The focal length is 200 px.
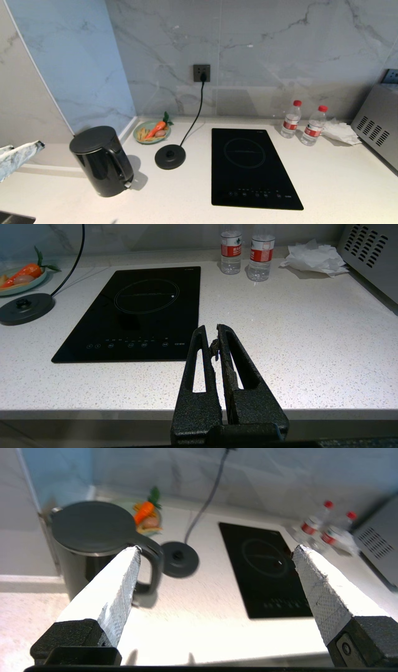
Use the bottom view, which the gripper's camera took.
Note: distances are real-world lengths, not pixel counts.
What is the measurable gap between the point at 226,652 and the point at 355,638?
46.4 centimetres

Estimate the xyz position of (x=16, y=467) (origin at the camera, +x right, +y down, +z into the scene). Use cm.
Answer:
(-24.3, -12.8, 26.4)

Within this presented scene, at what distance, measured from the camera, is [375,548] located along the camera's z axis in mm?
958

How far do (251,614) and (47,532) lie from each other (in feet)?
1.701

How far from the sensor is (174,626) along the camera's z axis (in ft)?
1.627

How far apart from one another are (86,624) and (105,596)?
14 mm

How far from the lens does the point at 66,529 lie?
30.3 centimetres

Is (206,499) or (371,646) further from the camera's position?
(206,499)

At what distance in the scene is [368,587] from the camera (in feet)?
2.849

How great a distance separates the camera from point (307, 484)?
2.773ft

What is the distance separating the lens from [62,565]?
0.328 metres

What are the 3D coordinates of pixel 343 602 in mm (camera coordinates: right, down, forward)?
(56, 15, 78)

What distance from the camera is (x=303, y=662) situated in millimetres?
549

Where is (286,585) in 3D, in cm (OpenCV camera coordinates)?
(30.9, 7.8, 70.6)

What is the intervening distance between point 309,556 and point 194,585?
19.63 inches

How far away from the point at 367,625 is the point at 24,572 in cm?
53.4

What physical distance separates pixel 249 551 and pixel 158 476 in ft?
1.419

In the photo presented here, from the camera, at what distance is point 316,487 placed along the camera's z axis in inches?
33.97

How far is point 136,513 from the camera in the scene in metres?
0.670

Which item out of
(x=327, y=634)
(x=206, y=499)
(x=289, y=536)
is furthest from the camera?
(x=289, y=536)

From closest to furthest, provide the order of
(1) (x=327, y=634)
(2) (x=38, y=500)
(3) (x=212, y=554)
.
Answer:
(1) (x=327, y=634), (2) (x=38, y=500), (3) (x=212, y=554)

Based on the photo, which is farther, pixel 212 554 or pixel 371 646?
pixel 212 554

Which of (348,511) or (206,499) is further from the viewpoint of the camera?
(348,511)
